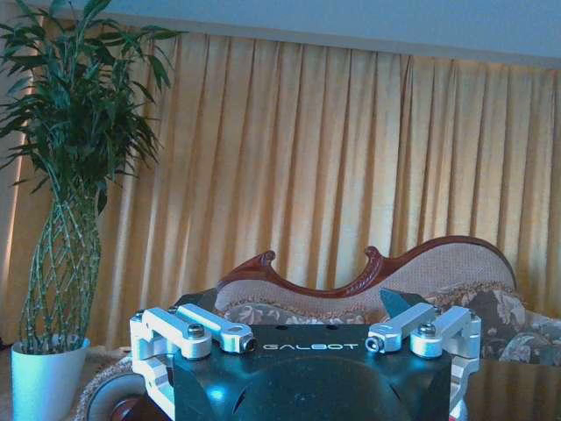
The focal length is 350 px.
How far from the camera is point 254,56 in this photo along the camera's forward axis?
247.0 centimetres

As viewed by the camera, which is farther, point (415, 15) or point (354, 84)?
point (354, 84)

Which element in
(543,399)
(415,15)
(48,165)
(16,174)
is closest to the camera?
(543,399)

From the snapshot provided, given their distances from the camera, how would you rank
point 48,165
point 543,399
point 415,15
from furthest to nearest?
point 415,15 > point 48,165 > point 543,399

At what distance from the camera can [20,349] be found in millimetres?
1627

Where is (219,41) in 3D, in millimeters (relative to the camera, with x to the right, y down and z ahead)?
(-445, -1241, 2470)

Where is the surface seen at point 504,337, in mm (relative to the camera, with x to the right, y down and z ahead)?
(1007, 555, 1546)

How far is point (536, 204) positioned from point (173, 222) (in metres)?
2.602

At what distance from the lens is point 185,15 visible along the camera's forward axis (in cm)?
217.6

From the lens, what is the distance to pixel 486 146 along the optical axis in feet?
8.170

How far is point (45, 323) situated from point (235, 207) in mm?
1269

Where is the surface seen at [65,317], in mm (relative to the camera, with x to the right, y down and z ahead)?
(-1148, 545, 1820)

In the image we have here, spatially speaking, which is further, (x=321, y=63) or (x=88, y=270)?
(x=321, y=63)

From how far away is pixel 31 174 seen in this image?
7.863ft

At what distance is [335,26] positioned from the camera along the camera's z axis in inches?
84.90

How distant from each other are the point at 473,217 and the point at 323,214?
1.097 m

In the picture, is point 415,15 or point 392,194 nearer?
point 415,15

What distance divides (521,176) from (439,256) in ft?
3.876

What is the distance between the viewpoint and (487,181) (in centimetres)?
248.0

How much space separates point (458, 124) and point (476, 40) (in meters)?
0.567

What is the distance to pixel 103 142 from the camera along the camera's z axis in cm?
172.0

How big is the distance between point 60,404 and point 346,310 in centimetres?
147.2

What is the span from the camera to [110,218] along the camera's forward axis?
2.408 metres
